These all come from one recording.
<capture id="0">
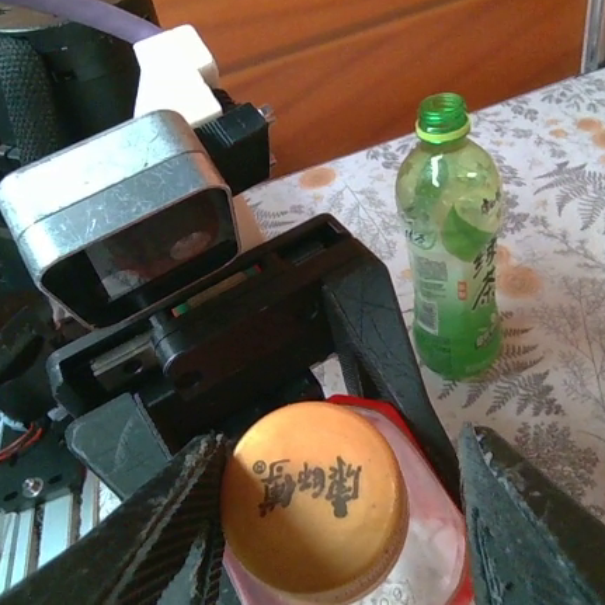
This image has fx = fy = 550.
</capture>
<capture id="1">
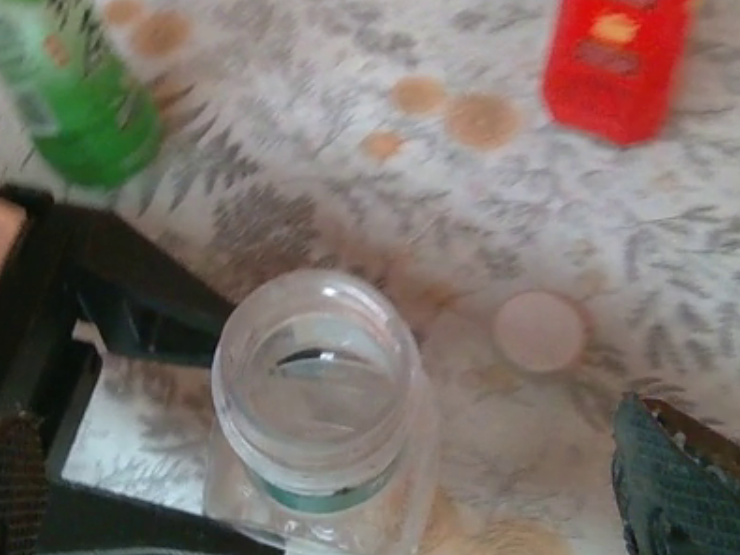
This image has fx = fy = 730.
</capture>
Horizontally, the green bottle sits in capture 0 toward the right.
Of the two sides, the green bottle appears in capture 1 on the left.
